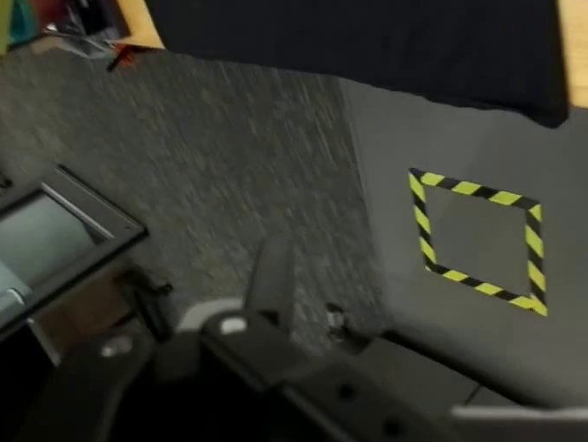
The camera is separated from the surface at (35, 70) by 343.3 centimeters.
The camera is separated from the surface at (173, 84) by 257.1 centimeters.
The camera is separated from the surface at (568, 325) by 189.2 centimeters.
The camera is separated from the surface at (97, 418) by 9.2 centimeters.
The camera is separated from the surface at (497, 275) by 199.4 centimeters.
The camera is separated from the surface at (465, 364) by 238.3 centimeters.
